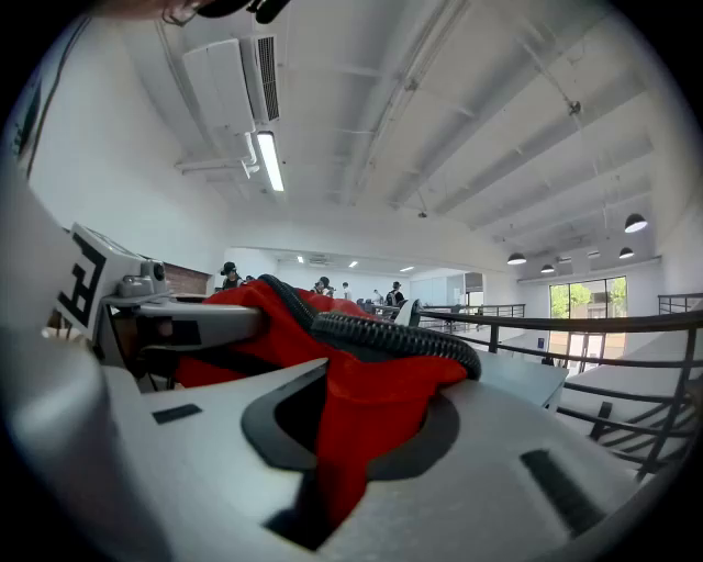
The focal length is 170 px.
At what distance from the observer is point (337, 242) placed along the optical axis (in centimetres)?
401.8

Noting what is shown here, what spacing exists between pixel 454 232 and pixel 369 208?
115.49 inches

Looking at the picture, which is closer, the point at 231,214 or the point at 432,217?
the point at 231,214

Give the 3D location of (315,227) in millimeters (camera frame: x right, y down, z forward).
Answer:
(-924, -1144, 3921)

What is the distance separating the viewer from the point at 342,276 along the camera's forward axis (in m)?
7.510

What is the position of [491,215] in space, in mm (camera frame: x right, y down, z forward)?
(4268, -1810, 4064)

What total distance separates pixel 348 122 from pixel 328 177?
1317mm

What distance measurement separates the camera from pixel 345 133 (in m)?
2.124

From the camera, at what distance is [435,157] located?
2.520 m

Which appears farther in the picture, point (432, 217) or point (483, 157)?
point (432, 217)

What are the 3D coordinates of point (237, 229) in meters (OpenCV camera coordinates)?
(-2.860, -1.096, 3.529)

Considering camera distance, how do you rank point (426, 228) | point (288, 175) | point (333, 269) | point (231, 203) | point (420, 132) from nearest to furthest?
point (420, 132)
point (288, 175)
point (231, 203)
point (426, 228)
point (333, 269)

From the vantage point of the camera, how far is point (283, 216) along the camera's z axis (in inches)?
148.55

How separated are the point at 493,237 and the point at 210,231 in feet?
28.889

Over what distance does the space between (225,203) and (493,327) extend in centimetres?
535.6

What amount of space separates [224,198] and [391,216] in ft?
14.348

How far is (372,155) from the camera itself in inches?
92.85

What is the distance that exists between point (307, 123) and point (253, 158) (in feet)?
3.174

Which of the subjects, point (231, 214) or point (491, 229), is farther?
point (491, 229)

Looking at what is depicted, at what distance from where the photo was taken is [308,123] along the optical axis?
190.4cm

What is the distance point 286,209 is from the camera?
3788 millimetres

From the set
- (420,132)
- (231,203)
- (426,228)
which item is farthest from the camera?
(426,228)

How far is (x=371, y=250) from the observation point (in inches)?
165.33
